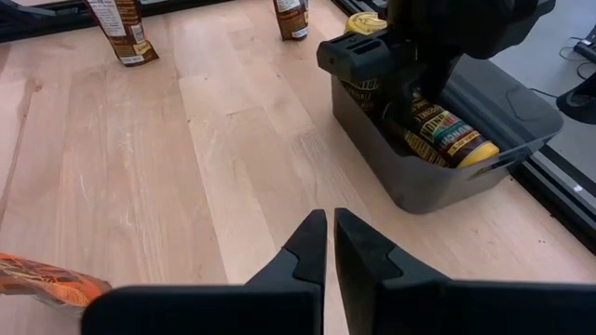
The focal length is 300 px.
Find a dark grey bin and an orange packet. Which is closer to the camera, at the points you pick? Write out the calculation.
Dark grey bin: at (487, 98), depth: about 30.8 cm
Orange packet: at (65, 288), depth: about 19.0 cm
Comparison: 19.0 < 30.8
Closer to the camera: orange packet
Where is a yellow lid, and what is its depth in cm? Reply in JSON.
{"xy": [365, 23], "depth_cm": 28.0}
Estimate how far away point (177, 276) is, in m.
0.25
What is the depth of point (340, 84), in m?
0.31
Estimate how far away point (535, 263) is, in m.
0.26
